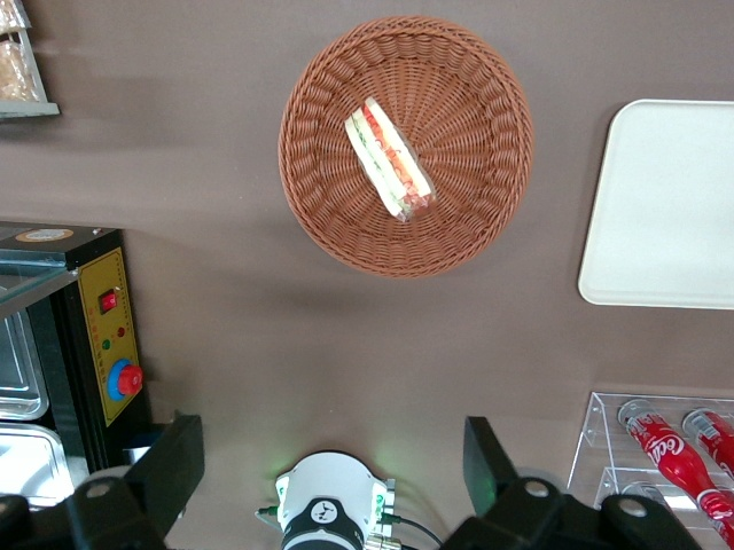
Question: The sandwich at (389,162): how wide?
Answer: A grasp on the sandwich at (389,162) requires a jaw opening of about 54 millimetres.

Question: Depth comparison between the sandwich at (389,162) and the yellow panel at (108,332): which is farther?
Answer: Between the sandwich at (389,162) and the yellow panel at (108,332), the one lying at greater depth is the yellow panel.

